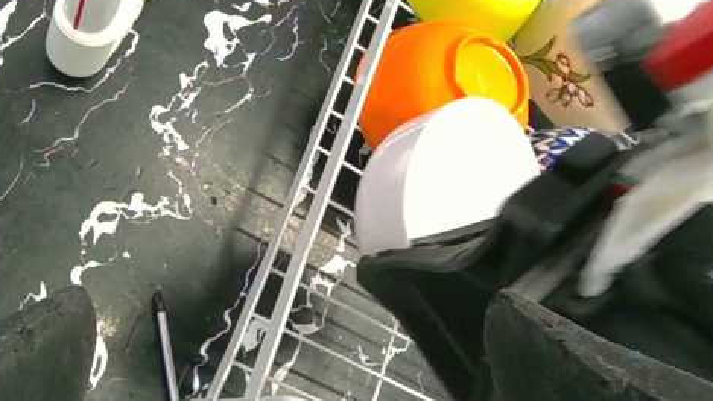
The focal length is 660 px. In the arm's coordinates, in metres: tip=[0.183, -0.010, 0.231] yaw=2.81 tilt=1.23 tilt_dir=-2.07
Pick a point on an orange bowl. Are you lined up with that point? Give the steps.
Orange bowl: at (446, 61)
Where the gripper would land, going straight down: (104, 378)
Error right in the image: about 0.149 m
Error up in the image: about 0.170 m
Image right, in the arm's axes = (cos(yaw), sin(yaw)) = (cos(2.81), sin(2.81)) = (-0.946, 0.326)
Image up, in the arm's axes = (-sin(yaw), cos(yaw)) = (-0.326, -0.946)
Move = error right * image right + error up * image up = 0.149 * (-0.946, 0.326) + 0.170 * (-0.326, -0.946) = (-0.196, -0.112) m
Target = tip + move = (0.183, -0.010) + (-0.196, -0.112) = (-0.013, -0.122) m
Distance to move = sqrt((-0.196)^2 + (-0.112)^2) = 0.226 m
Lined up (within 0.02 m)? 0.226 >= 0.02, so no
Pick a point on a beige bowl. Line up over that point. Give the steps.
Beige bowl: at (572, 94)
Where the gripper would land, going straight down: (104, 378)
Error right in the image: about 0.280 m
Error up in the image: about 0.196 m
Image right, in the arm's axes = (cos(yaw), sin(yaw)) = (cos(2.81), sin(2.81)) = (-0.946, 0.326)
Image up, in the arm's axes = (-sin(yaw), cos(yaw)) = (-0.326, -0.946)
Move = error right * image right + error up * image up = 0.280 * (-0.946, 0.326) + 0.196 * (-0.326, -0.946) = (-0.329, -0.094) m
Target = tip + move = (0.183, -0.010) + (-0.329, -0.094) = (-0.146, -0.104) m
Distance to move = sqrt((-0.329)^2 + (-0.094)^2) = 0.342 m
Lined up before the move (within 0.02 m)? 0.342 >= 0.02, so no
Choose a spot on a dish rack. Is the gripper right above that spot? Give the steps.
Dish rack: at (326, 386)
Where the gripper would land, going straight down: (104, 378)
Error right in the image: about 0.129 m
Error up in the image: about 0.001 m
Image right, in the arm's axes = (cos(yaw), sin(yaw)) = (cos(2.81), sin(2.81)) = (-0.946, 0.326)
Image up, in the arm's axes = (-sin(yaw), cos(yaw)) = (-0.326, -0.946)
Move = error right * image right + error up * image up = 0.129 * (-0.946, 0.326) + 0.001 * (-0.326, -0.946) = (-0.122, 0.041) m
Target = tip + move = (0.183, -0.010) + (-0.122, 0.041) = (0.061, 0.031) m
Distance to move = sqrt((-0.122)^2 + 0.041^2) = 0.129 m
Lined up (within 0.02 m)? 0.129 >= 0.02, so no
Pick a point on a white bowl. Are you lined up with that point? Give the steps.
White bowl: at (450, 163)
Where the gripper would land, going straight down: (104, 378)
Error right in the image: about 0.110 m
Error up in the image: about 0.084 m
Image right, in the arm's axes = (cos(yaw), sin(yaw)) = (cos(2.81), sin(2.81)) = (-0.946, 0.326)
Image up, in the arm's axes = (-sin(yaw), cos(yaw)) = (-0.326, -0.946)
Move = error right * image right + error up * image up = 0.110 * (-0.946, 0.326) + 0.084 * (-0.326, -0.946) = (-0.131, -0.044) m
Target = tip + move = (0.183, -0.010) + (-0.131, -0.044) = (0.052, -0.054) m
Distance to move = sqrt((-0.131)^2 + (-0.044)^2) = 0.138 m
Lined up (within 0.02 m)? 0.138 >= 0.02, so no
